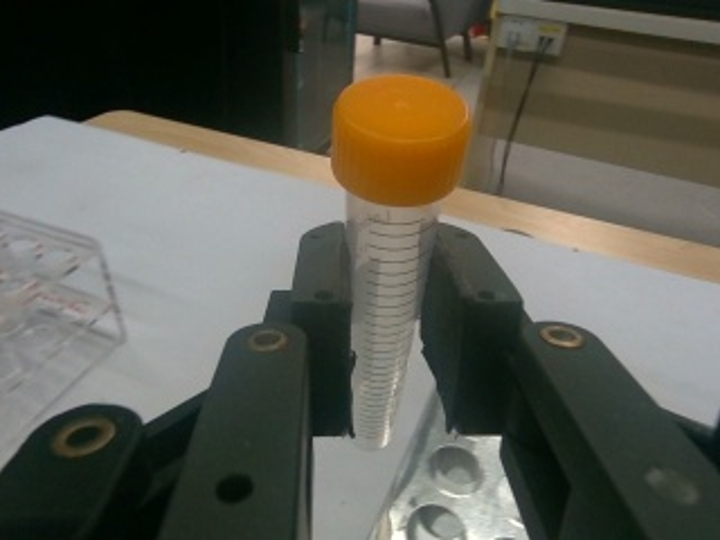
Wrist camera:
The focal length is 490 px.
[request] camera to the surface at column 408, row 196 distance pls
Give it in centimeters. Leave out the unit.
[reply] 6.7
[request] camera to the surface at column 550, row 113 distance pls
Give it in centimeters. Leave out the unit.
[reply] 142.1
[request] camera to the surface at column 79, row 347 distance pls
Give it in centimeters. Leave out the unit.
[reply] 28.8
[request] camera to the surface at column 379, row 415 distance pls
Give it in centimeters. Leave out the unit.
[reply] 11.7
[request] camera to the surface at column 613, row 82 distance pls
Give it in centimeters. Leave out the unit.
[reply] 131.7
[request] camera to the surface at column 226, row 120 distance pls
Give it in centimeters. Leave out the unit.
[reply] 151.1
